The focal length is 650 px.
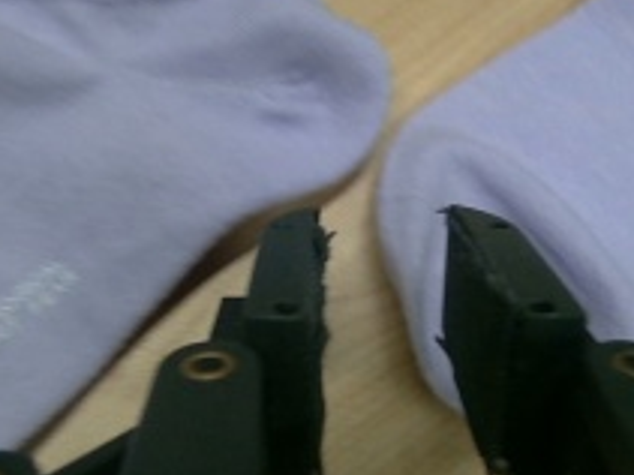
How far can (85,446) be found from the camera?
0.113 meters

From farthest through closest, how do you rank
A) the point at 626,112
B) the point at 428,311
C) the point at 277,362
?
the point at 626,112, the point at 428,311, the point at 277,362

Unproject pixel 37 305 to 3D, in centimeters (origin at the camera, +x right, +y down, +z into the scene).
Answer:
(-5.0, 1.2, 11.6)

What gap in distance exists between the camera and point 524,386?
74 millimetres

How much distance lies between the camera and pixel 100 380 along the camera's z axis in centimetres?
11.7

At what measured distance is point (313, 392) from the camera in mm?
80

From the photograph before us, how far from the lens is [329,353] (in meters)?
0.124

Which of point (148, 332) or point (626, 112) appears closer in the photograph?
point (148, 332)

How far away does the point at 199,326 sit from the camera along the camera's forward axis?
0.122m

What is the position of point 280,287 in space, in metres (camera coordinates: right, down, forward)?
(-0.004, 0.006, 0.081)

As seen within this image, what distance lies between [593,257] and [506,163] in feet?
0.077

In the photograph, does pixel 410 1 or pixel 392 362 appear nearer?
pixel 392 362

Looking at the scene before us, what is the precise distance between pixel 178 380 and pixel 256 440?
13mm

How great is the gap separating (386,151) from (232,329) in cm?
6.7

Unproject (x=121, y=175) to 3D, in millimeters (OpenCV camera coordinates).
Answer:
(-37, -12, 124)

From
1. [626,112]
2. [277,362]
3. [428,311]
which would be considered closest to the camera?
[277,362]

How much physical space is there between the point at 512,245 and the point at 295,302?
0.098ft

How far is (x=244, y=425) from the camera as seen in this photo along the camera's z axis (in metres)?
0.062

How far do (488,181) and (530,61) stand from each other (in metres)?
0.047

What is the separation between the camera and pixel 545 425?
75 mm

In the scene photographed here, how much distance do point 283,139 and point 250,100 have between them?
0.011 meters

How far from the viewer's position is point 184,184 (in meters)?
0.124
